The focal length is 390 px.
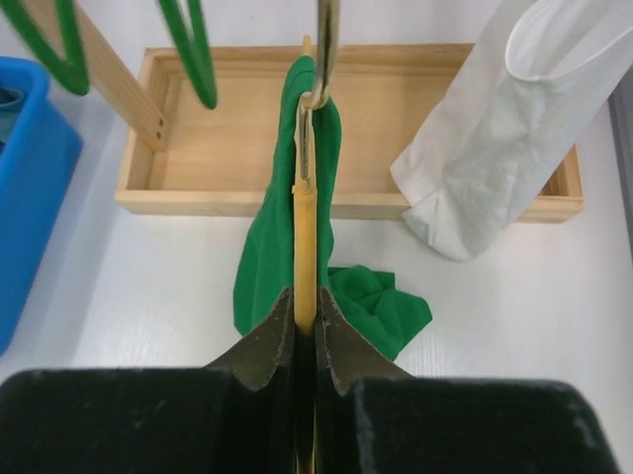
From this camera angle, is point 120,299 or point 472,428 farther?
point 120,299

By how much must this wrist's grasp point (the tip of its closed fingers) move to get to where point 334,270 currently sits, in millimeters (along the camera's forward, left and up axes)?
(331, -26, -17)

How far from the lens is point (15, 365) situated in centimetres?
48.7

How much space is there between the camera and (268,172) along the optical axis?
1.750 feet

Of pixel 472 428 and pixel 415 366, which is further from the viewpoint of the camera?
pixel 415 366

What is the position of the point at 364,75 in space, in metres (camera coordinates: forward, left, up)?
(0.563, -0.070, 0.241)

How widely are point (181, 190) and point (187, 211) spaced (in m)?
0.04

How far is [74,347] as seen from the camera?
489 millimetres

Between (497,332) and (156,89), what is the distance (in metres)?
0.56

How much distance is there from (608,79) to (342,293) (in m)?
0.32

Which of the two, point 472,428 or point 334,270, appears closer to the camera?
point 472,428

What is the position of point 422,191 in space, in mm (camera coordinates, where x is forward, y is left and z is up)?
(455, -125, 58)

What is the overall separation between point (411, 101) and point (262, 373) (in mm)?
548

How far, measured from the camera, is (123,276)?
0.51 metres

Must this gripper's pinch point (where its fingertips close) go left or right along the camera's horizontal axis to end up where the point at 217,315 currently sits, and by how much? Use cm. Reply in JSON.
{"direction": "left", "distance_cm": 12.1}

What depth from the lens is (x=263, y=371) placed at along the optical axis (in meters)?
0.07

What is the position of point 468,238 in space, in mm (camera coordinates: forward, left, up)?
(444, -174, 2)

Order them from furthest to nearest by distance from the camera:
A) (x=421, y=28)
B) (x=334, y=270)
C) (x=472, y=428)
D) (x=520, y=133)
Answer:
1. (x=421, y=28)
2. (x=334, y=270)
3. (x=520, y=133)
4. (x=472, y=428)

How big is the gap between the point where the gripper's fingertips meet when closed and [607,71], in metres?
0.23

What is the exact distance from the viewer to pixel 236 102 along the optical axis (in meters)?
0.57

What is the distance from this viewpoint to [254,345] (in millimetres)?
89

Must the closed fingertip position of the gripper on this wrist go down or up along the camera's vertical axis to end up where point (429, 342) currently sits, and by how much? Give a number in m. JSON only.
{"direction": "down", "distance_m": 0.101}

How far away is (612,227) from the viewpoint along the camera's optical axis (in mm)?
486

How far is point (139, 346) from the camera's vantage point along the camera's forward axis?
483 mm

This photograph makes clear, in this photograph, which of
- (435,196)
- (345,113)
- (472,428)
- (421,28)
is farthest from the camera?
(421,28)

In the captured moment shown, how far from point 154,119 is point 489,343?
0.51 m

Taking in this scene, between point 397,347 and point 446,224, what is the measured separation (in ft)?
0.50
